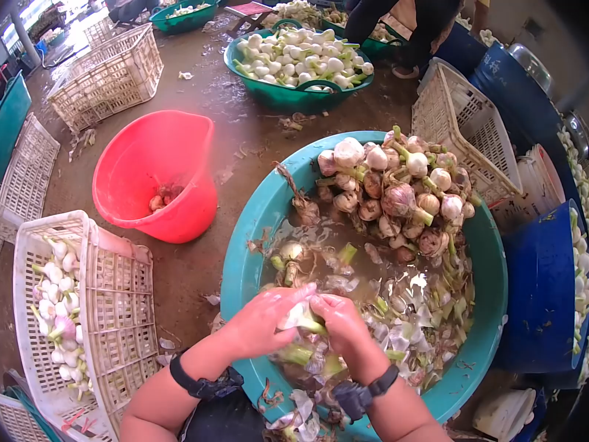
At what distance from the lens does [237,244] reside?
378 mm

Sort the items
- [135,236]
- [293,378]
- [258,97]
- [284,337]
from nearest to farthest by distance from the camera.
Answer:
[284,337] → [293,378] → [135,236] → [258,97]

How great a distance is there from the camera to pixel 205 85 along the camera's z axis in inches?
30.73

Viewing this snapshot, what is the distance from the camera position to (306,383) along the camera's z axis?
1.295 feet

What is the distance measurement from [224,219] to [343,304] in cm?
40.1

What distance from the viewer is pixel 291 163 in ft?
1.458

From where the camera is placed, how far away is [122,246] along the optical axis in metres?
0.397

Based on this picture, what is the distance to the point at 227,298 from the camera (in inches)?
13.39

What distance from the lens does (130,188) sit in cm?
46.5

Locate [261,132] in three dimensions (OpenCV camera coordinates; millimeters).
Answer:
(-109, -300, 719)

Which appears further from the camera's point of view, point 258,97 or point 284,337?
point 258,97

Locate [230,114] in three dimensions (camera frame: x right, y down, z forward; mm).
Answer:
(-224, -379, 721)

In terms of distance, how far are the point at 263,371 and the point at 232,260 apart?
0.210 metres

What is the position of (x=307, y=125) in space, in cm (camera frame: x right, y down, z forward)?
(5.0, -33.8, 75.5)

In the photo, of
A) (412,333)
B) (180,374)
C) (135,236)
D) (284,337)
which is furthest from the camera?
(135,236)

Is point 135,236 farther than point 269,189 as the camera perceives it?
Yes

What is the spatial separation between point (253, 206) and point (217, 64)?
0.885 m

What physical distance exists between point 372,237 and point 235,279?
1.106 ft

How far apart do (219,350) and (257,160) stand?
1.841ft

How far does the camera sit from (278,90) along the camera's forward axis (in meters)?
0.624

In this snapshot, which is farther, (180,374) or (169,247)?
(169,247)

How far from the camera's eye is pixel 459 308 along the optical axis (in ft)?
1.586

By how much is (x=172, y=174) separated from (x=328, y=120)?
22.58 inches
